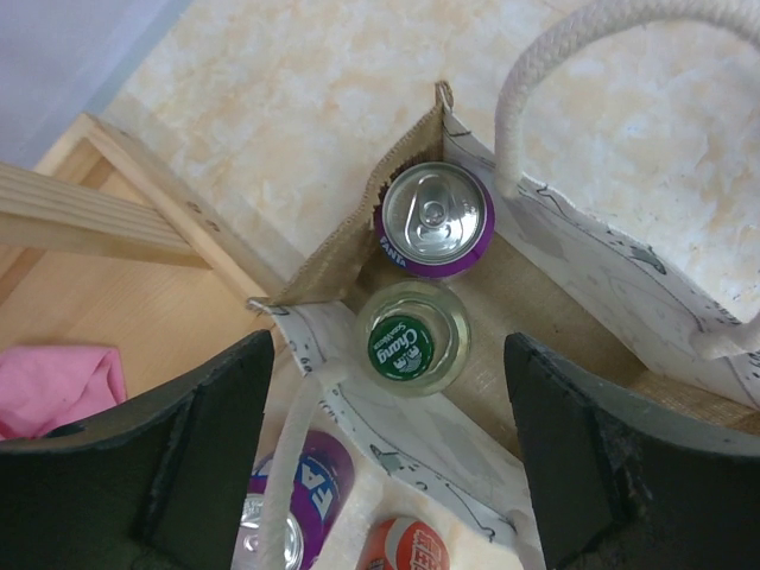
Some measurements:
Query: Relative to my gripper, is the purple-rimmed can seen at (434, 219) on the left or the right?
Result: right
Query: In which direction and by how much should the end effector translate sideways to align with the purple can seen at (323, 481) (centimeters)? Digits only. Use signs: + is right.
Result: -4.0
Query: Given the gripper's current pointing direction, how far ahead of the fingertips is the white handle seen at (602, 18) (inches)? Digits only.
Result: 1.9
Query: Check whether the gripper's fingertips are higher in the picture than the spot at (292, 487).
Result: Yes
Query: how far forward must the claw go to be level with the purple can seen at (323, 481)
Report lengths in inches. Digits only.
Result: 0.4
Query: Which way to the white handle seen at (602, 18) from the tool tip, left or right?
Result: right
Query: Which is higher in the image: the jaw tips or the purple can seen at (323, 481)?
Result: The jaw tips
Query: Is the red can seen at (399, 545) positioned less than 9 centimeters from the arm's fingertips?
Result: No
